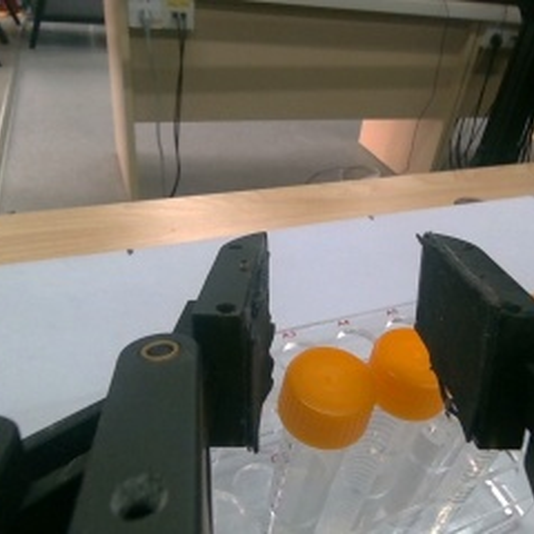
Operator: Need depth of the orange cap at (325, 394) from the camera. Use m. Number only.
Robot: 0.102
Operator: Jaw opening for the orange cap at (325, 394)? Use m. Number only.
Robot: 0.020
